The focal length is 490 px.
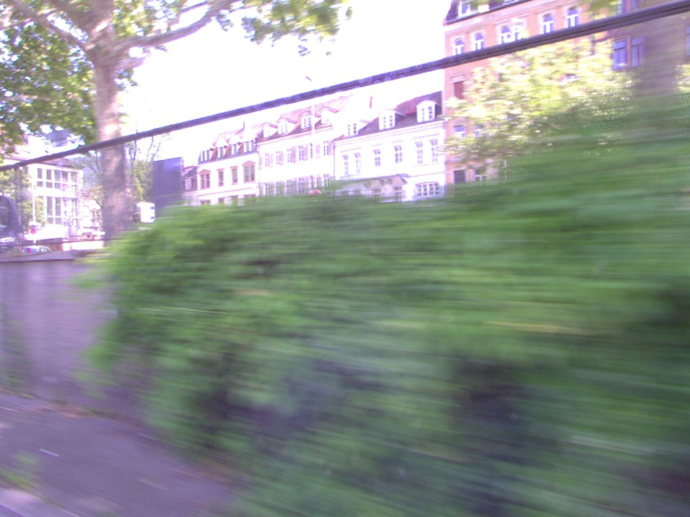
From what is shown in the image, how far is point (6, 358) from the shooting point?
5.25 m

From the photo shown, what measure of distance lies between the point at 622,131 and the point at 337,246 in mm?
1503

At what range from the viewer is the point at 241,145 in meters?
3.93

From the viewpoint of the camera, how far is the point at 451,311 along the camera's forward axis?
7.16 feet

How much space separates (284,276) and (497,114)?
150cm

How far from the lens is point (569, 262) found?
2141mm

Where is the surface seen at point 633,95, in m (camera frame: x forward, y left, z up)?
(2.41, -1.38, 0.75)

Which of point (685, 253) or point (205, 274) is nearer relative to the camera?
point (685, 253)

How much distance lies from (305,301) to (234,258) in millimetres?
537

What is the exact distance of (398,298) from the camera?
8.31 ft

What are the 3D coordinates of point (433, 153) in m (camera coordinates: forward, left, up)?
(2.97, -0.53, 0.61)

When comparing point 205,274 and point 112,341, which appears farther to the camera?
point 112,341

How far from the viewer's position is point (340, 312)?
101 inches

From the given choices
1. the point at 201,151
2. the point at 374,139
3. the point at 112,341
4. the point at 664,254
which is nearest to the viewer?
the point at 664,254

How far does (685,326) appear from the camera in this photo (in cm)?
191

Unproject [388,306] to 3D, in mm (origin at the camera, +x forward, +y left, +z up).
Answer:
(2511, -224, -236)

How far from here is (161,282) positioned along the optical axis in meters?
3.45

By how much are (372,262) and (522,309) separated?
84cm

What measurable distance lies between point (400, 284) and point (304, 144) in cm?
141

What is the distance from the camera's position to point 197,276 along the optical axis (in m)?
3.19

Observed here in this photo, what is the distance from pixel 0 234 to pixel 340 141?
16.0ft

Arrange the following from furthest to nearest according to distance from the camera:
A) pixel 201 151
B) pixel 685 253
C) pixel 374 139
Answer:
pixel 201 151 → pixel 374 139 → pixel 685 253

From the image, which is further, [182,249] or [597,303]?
[182,249]
